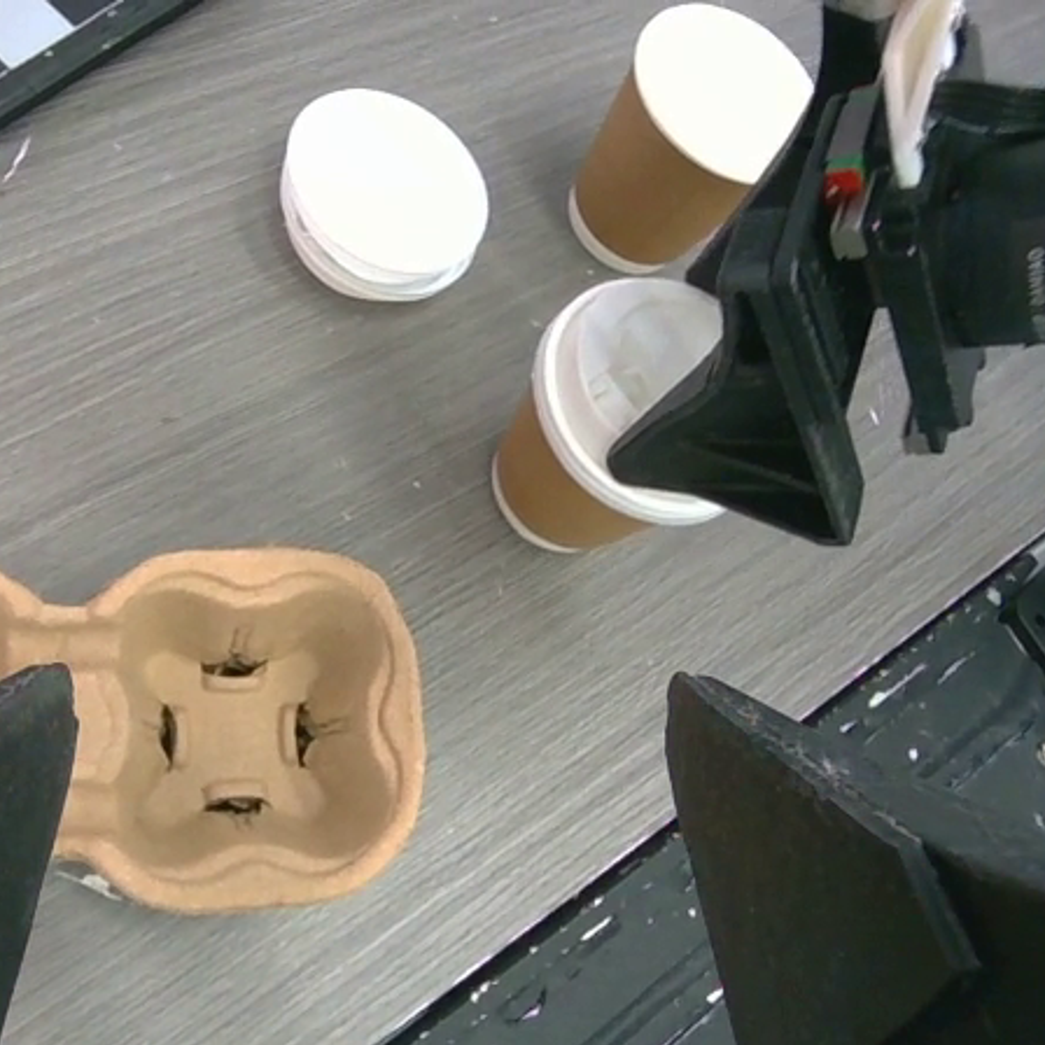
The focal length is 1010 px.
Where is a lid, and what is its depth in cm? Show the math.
Location: (381, 169)
Edge pixels: (289, 134), (483, 231)
Size in pixels = √((483 − 289)² + (231 − 134)²) = 217 px
Actual size ≈ 9.1 cm
Distance = focal length × actual size / size in pixels = 1010 × 9.1 / 217 = 42.4 cm
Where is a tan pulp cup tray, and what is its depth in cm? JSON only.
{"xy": [236, 654], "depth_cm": 33.4}
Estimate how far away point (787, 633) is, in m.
0.456
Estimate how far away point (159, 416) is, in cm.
40.3
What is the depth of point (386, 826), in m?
0.299
